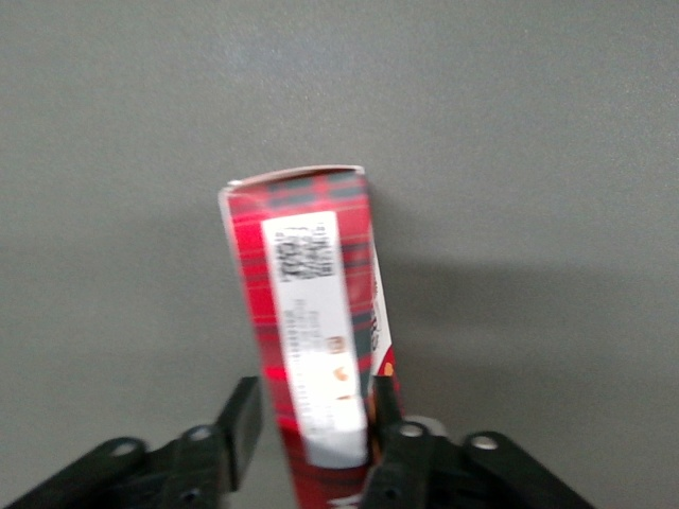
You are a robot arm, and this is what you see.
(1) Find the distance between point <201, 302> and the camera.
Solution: 22.3 centimetres
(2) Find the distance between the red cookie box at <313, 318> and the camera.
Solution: 12.0 centimetres
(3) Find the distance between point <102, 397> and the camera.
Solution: 23.5 centimetres
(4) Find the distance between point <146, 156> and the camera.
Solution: 21.1 centimetres
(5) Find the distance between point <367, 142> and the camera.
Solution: 20.5 centimetres
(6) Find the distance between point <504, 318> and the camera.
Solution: 21.8 centimetres
